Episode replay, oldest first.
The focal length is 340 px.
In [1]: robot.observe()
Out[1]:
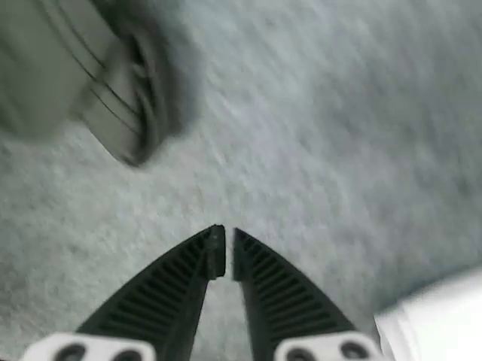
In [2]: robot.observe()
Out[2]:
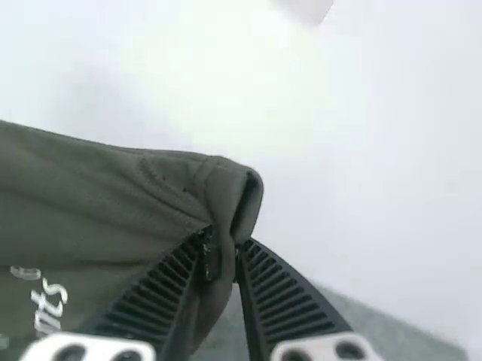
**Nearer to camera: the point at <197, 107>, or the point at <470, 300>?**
point at <197, 107>

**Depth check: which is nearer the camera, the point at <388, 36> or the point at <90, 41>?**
point at <388, 36>

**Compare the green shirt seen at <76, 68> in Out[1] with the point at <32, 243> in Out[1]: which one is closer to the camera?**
green shirt seen at <76, 68> in Out[1]

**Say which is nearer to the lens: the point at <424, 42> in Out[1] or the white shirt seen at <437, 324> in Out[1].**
point at <424, 42> in Out[1]

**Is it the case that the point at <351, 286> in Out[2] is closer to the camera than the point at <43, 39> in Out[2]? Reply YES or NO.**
NO

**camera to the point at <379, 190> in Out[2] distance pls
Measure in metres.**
0.444

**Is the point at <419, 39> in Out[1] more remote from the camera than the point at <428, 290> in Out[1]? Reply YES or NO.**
NO

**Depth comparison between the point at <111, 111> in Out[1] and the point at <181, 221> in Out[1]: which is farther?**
point at <181, 221> in Out[1]

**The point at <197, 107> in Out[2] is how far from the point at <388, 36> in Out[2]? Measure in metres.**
0.228

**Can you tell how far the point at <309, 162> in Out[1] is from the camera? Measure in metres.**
0.199

